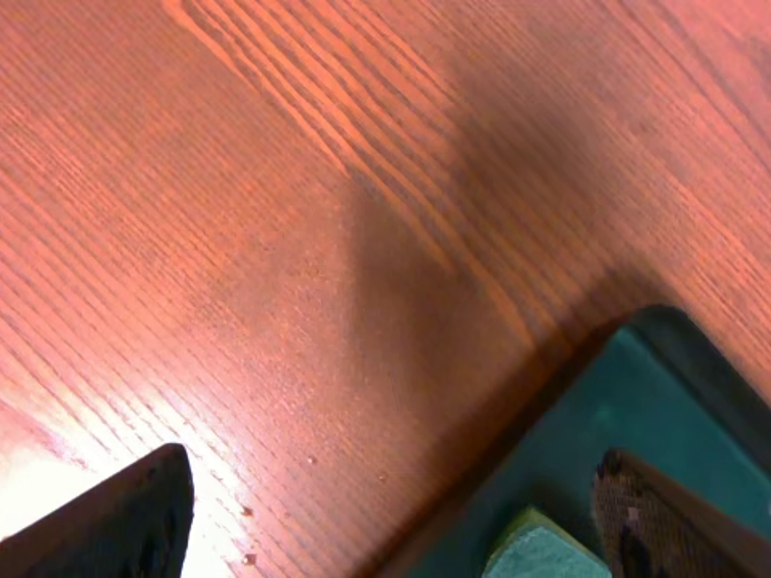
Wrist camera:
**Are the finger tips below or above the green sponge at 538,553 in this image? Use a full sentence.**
In the image, the finger tips are above the green sponge at 538,553.

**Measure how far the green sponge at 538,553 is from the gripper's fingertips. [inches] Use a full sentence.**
The green sponge at 538,553 is located 7.0in from the end effector's fingertips.

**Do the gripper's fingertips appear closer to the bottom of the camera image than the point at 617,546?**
No.

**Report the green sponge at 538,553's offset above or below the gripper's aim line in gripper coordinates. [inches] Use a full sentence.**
The up/down offset of the green sponge at 538,553 from the tool axis, in the gripper's frame, is 5.5in down.

